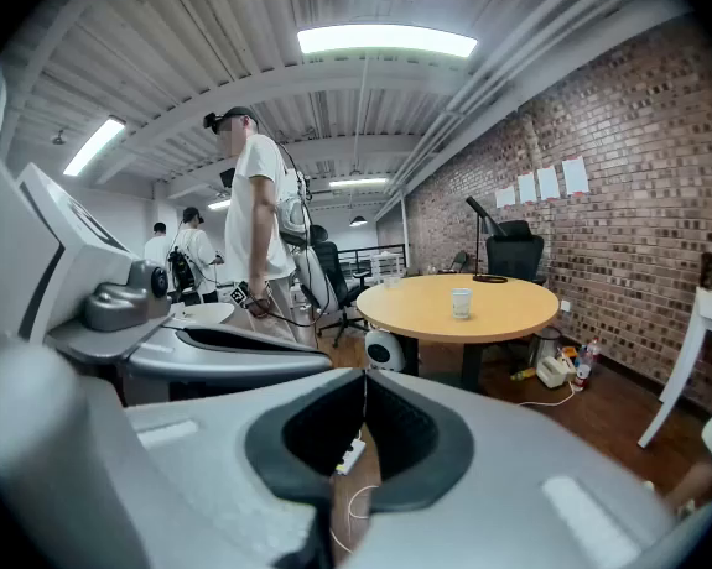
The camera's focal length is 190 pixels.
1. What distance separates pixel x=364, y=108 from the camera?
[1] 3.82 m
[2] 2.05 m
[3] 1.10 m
[2] 2.05 m
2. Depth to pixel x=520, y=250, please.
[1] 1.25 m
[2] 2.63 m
[1] 1.25 m
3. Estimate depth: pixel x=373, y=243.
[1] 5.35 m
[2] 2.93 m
[1] 5.35 m
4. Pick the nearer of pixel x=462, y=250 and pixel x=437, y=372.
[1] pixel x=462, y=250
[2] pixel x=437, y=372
[2] pixel x=437, y=372
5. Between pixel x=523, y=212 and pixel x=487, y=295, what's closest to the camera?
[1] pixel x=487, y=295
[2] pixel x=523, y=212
[1] pixel x=487, y=295
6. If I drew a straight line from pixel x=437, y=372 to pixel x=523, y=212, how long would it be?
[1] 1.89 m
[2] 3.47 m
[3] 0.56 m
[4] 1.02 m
[1] 1.89 m
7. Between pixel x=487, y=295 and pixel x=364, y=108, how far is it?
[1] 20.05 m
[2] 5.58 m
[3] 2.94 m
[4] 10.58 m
[3] 2.94 m
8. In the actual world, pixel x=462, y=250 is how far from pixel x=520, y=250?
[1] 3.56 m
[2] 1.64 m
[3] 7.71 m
[2] 1.64 m
